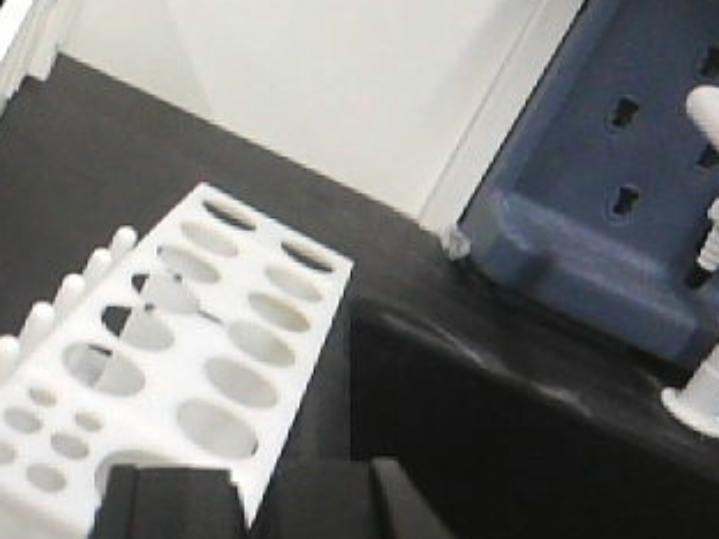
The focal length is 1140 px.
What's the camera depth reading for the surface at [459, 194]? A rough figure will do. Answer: Measured from the camera, the surface at [459, 194] is 854mm away.
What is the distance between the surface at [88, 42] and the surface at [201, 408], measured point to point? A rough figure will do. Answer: Measured point to point, the surface at [88, 42] and the surface at [201, 408] are 581mm apart.
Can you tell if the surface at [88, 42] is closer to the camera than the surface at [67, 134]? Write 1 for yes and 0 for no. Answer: 0
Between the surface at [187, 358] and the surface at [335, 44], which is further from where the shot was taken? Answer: From the camera's viewpoint, the farther of the surface at [335, 44] and the surface at [187, 358] is the surface at [335, 44].
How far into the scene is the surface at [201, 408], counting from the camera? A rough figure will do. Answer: The depth of the surface at [201, 408] is 300mm.
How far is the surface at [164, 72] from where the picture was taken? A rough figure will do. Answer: The depth of the surface at [164, 72] is 831mm.
